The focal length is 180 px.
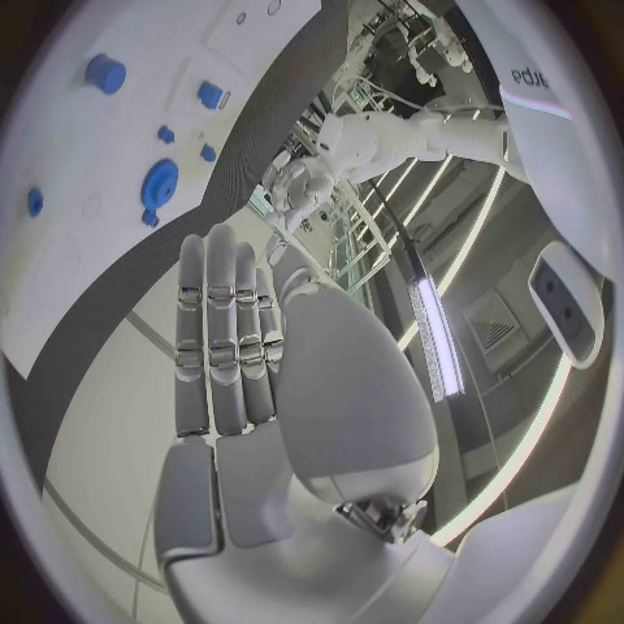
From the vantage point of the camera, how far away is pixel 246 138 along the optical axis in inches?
12.35

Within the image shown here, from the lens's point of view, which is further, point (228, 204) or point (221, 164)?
point (228, 204)

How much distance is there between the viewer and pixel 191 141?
17.2cm

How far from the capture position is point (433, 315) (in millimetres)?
566

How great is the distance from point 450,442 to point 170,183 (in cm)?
292.6

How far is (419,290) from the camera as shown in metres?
0.616

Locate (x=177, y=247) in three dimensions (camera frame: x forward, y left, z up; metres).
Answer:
(0.351, 0.310, 0.125)

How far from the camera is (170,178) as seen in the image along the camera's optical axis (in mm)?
170

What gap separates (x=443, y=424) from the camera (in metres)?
1.762

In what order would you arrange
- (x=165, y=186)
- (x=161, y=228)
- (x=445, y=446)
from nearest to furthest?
(x=165, y=186)
(x=161, y=228)
(x=445, y=446)

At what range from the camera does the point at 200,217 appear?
379mm

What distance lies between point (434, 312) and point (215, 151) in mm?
765

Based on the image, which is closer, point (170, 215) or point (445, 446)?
point (170, 215)

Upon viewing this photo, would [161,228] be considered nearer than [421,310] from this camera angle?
Yes

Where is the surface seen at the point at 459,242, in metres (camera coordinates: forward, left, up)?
(2.220, -2.609, 0.946)

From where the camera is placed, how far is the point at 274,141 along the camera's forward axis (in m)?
0.472

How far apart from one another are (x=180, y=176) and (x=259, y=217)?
4.115 feet

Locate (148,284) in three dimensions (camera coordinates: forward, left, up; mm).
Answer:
(298, 347, 50)

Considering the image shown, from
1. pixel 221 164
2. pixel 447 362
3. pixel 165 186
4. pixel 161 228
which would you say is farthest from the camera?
pixel 447 362

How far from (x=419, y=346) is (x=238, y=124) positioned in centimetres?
299.8

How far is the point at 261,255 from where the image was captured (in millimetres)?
1389

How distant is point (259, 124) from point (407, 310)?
2.962 meters

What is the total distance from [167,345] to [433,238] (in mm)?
4188
